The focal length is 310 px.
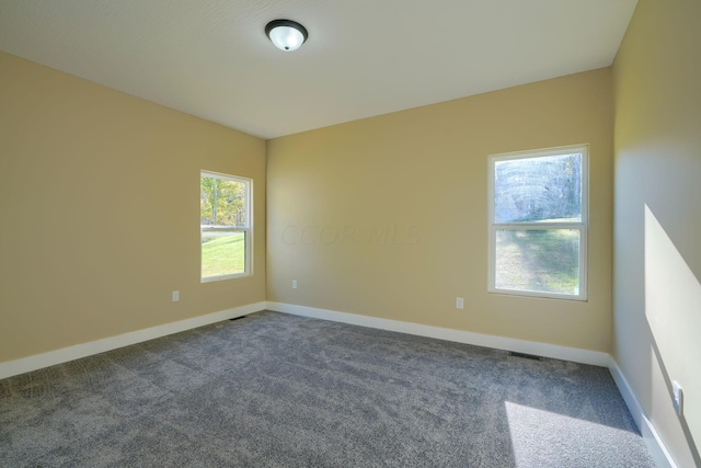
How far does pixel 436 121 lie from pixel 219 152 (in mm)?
2873

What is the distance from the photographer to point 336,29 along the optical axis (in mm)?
2254

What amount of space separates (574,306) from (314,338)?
2.64 metres

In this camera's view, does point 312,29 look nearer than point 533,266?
Yes

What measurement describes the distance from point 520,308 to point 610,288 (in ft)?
2.44

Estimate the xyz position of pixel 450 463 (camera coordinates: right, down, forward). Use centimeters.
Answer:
(52, 119, 161)

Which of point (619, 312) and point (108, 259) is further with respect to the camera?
point (108, 259)

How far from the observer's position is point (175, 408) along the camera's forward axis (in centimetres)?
210

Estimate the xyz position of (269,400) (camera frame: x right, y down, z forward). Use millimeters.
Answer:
(-577, 1192, 2217)

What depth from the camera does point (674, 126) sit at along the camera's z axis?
4.82 feet

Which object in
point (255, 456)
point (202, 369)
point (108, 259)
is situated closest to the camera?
point (255, 456)

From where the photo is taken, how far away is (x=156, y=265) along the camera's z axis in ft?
11.8

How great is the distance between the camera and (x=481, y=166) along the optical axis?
3.29m

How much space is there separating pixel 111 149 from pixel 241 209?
5.84 feet

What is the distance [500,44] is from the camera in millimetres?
2436

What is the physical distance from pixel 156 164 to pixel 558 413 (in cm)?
440

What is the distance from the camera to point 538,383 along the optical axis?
2477mm

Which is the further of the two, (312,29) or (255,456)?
(312,29)

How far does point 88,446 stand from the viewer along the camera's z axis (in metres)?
1.72

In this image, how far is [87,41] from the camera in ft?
7.86

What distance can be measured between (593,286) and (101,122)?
4990 mm

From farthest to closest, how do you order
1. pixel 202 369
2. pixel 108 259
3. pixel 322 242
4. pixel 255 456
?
pixel 322 242, pixel 108 259, pixel 202 369, pixel 255 456

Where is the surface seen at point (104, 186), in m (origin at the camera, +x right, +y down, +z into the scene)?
(-2.51, -0.48, 3.16)
